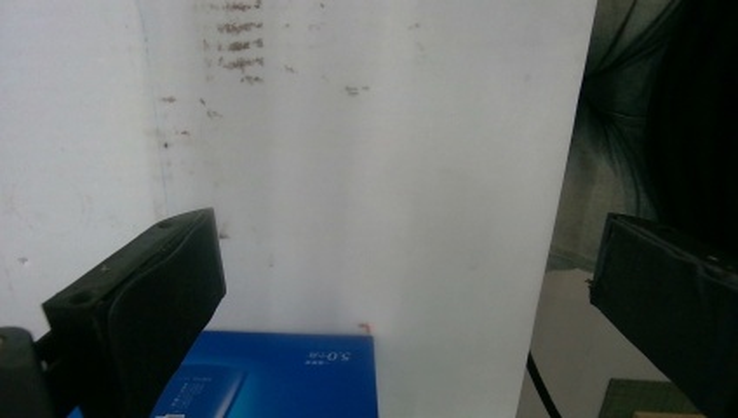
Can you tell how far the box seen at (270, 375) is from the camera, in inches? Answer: Roughly 10.4 inches.
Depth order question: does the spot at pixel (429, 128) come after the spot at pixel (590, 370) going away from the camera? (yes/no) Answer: No.
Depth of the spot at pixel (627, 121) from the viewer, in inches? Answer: Roughly 15.6 inches.
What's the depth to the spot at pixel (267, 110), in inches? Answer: Roughly 10.4 inches.
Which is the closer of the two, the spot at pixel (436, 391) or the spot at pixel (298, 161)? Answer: The spot at pixel (298, 161).
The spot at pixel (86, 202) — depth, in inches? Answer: Roughly 10.9 inches.
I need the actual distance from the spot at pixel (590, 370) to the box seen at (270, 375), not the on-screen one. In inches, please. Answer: Roughly 48.9 inches.
